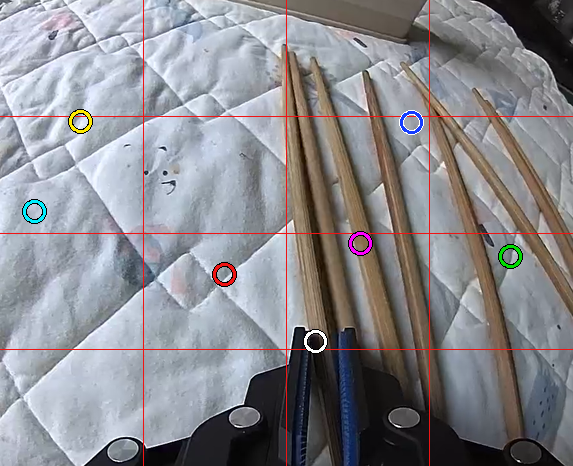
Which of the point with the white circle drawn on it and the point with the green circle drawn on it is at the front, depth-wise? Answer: point with the white circle drawn on it
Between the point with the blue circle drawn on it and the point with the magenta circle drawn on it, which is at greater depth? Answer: point with the blue circle drawn on it
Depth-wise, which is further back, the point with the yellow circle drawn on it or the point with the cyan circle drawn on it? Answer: point with the yellow circle drawn on it
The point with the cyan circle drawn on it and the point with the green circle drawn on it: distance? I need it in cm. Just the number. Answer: 22.9
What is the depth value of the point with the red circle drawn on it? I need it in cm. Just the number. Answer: 13.8
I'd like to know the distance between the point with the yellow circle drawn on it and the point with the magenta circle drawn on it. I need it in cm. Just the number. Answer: 13.5
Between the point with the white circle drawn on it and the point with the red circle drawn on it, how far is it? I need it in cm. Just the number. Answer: 3.9
